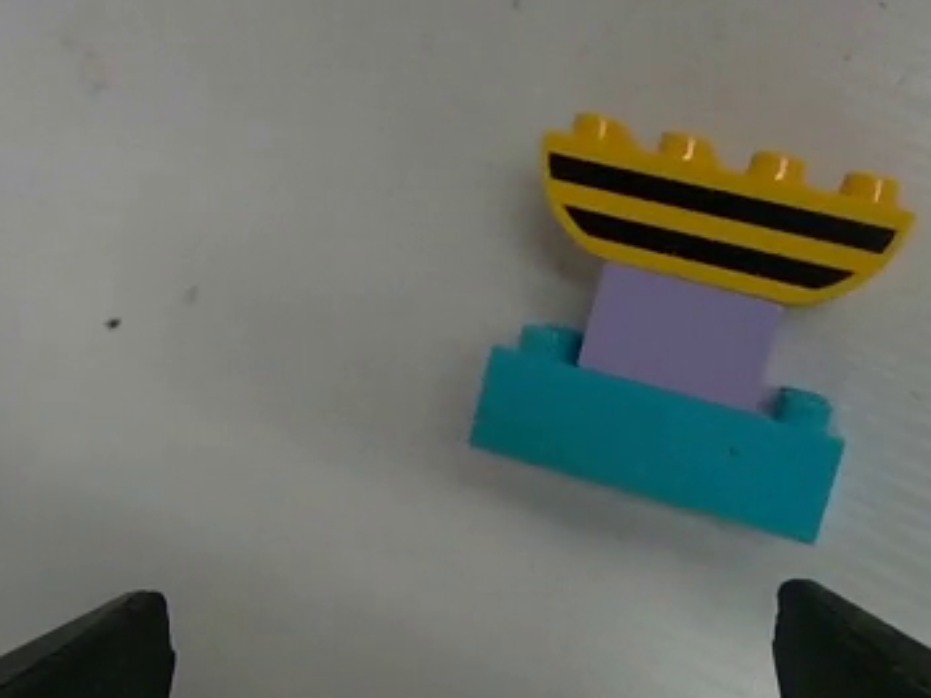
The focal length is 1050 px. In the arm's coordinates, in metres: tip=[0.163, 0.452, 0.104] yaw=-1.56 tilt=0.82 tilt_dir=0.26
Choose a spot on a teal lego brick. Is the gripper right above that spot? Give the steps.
Teal lego brick: at (599, 426)
Spot straight below the gripper: (574, 535)
Offset right in the image ≈ 0.011 m
Offset up in the image ≈ 0.025 m
Image right, in the arm's axes = (cos(yaw), sin(yaw)) = (cos(-1.56), sin(-1.56)) = (0.011, -1.000)
Image up, in the arm's axes = (-sin(yaw), cos(yaw)) = (1.000, 0.011)
Move = offset right * image right + offset up * image up = 0.011 * (0.011, -1.000) + 0.025 * (1.000, 0.011) = (0.025, -0.011) m
Goal = tip + move = (0.163, 0.452) + (0.025, -0.011) = (0.188, 0.441) m
Distance to move = sqrt(0.025^2 + (-0.011)^2) = 0.027 m
Lined up (within 0.02 m)? 0.027 >= 0.02, so no
